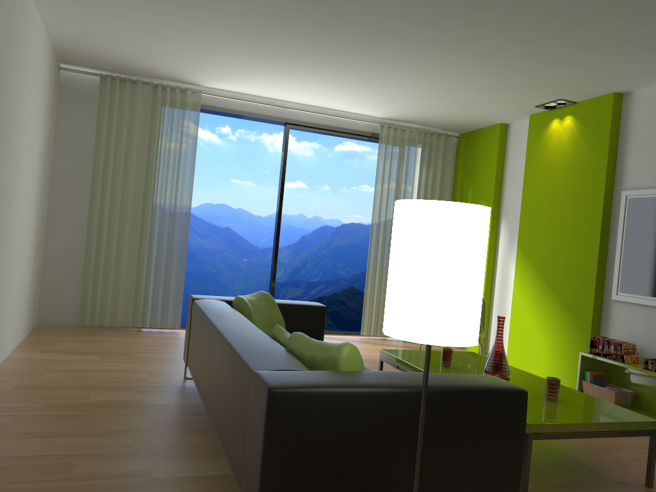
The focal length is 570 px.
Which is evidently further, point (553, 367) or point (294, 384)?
point (553, 367)

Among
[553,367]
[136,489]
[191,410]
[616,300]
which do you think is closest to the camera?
[136,489]

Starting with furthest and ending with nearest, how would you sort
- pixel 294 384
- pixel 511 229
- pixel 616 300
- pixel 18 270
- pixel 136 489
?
pixel 511 229 → pixel 616 300 → pixel 18 270 → pixel 136 489 → pixel 294 384

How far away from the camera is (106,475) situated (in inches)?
97.6

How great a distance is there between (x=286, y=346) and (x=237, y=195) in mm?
10191

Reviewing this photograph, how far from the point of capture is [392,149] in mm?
6878

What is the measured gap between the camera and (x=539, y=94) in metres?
5.22

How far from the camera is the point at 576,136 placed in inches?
209

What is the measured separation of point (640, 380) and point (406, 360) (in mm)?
2079

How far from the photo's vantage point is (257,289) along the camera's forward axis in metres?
12.8

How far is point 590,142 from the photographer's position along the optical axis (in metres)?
5.14

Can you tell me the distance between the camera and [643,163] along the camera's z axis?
4713 millimetres

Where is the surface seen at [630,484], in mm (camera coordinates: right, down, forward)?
(1561, 1233, 2936)

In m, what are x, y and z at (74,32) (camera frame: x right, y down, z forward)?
(-2.10, -1.77, 4.71)

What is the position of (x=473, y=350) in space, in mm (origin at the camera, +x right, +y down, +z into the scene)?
(1684, 1203, 6565)

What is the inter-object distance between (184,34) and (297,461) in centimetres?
373

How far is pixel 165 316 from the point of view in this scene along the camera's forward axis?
19.8ft

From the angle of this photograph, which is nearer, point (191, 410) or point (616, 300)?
point (191, 410)

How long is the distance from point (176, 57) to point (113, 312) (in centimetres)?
265

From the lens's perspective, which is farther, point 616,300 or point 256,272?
point 256,272

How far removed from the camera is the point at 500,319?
3505 millimetres

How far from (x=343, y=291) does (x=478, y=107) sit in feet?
24.7

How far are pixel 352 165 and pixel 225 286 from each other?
3.94 metres
